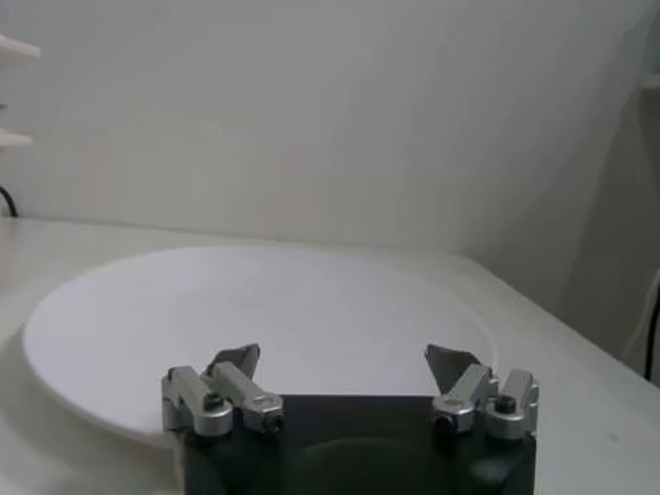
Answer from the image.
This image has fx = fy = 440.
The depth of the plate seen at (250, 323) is 356mm.
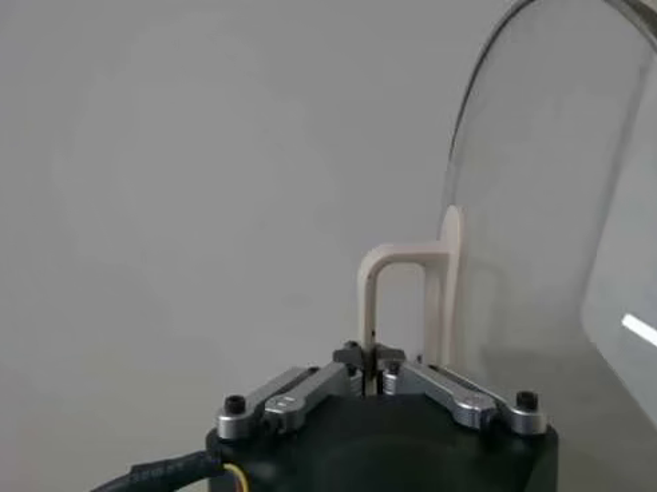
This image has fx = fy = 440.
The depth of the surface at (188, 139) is 576mm.
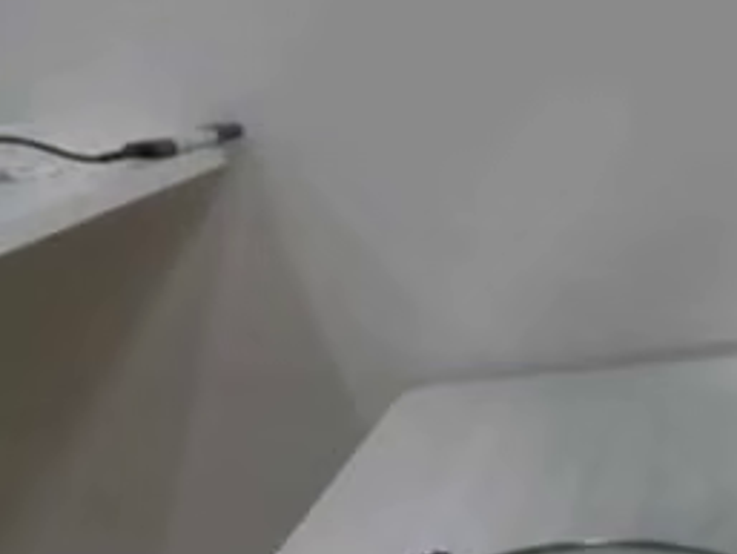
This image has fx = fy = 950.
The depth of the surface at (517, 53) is 657mm.
